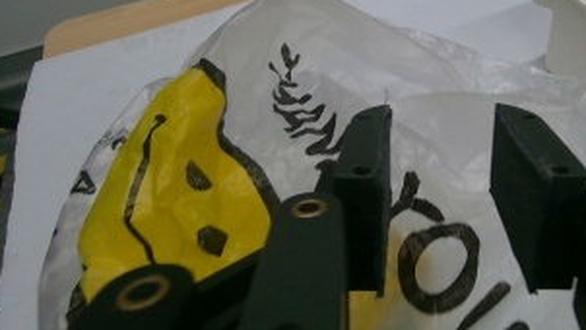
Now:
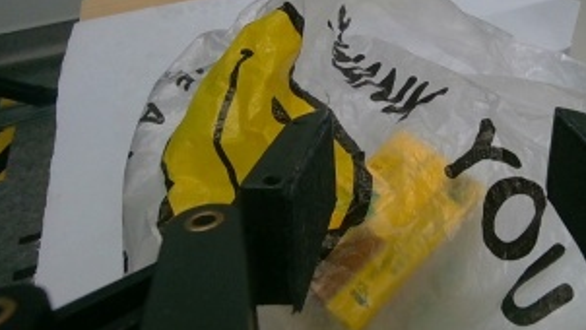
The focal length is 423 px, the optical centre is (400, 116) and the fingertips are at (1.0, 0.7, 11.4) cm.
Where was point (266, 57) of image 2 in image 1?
[179, 121]
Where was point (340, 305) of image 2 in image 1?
out of view
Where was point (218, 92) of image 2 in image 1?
[131, 164]
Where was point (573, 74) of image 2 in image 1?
[544, 88]
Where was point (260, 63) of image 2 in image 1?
[172, 129]
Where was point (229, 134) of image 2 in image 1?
[142, 210]
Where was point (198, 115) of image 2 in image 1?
[111, 191]
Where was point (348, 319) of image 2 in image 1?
out of view
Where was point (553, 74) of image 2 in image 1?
[523, 89]
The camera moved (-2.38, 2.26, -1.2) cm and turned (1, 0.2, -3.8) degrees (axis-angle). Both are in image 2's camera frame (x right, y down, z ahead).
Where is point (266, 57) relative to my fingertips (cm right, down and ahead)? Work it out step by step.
Same point in image 1: (179, 121)
Lens distortion: small
With the camera's turn undone = (179, 121) rotated by (-1, -0.2, 3.8) degrees = (177, 114)
Shift in x = 177 - 266 = -89 px
Pixels from centre = 177 - 400 = -223 px
Depth = (focal length × move right - pixels from centre × move ahead) / shift = (423 × (-2.38) - (-223) × (-1.2)) / (-89) = (-1006.74 - 267.6) / (-89) = -1274.34 / (-89) = 14.3 cm
Right of the camera = (x - centre x) × depth / focal length = (266 - 400) × 14.3 / 423 = -4.5 cm
Down from the camera = (y - centre y) × depth / focal length = (57 - 116) × 14.3 / 423 = -2.0 cm
Offset = (right, down, depth) - fingertips = (-4.5, -2.0, 14.3) - (1.0, 0.7, 11.4) = (-5.5, -2.7, 2.9) cm
Would the fingertips close on that exact spot? no
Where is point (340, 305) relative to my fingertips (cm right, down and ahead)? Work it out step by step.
Same point in image 1: out of view, so can't triangulate
Depth ≈ 11.4 cm
Right of the camera = (x - centre x) × depth / focal length = (340 - 400) × 11.4 / 423 = -1.6 cm
Down from the camera = (y - centre y) × depth / focal length = (305 - 116) × 11.4 / 423 = 5.1 cm
Offset = (right, down, depth) - fingertips = (-1.6, 5.1, 11.4) - (1.0, 0.7, 11.4) = (-2.6, 4.4, 0.0) cm
Would the fingertips close on that exact spot? no
